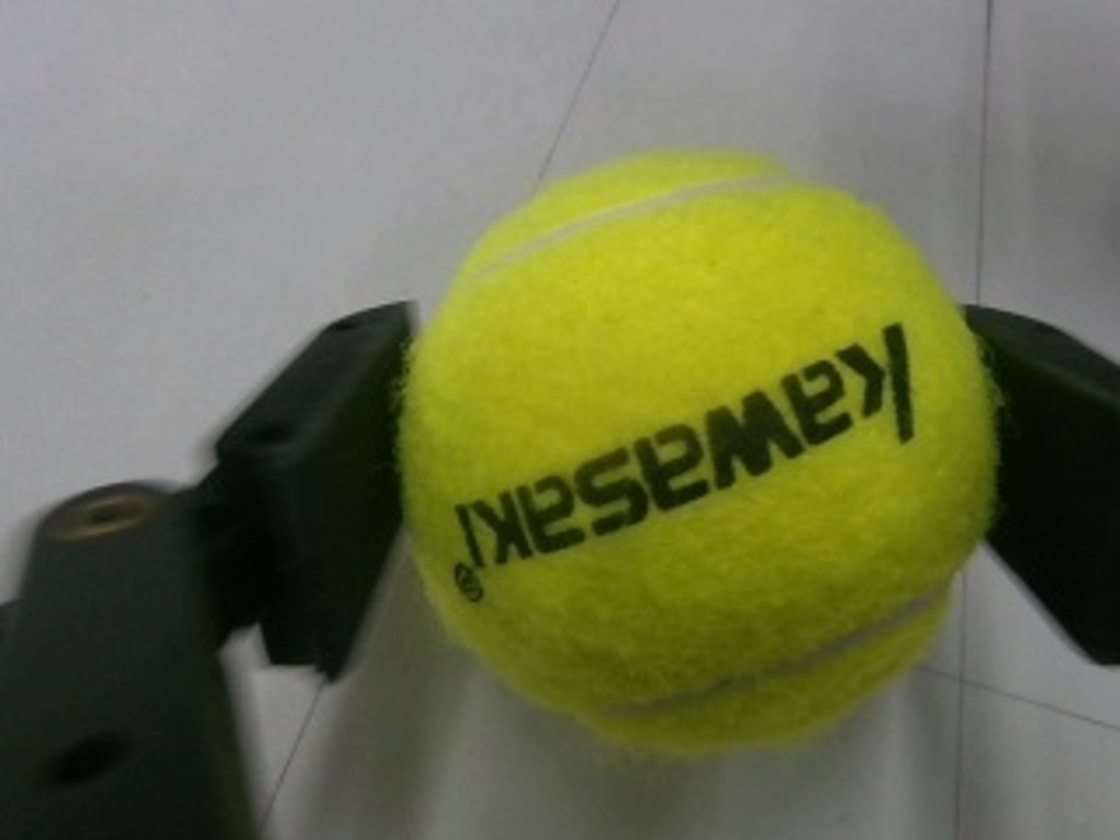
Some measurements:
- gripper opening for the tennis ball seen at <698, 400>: 5.1 centimeters
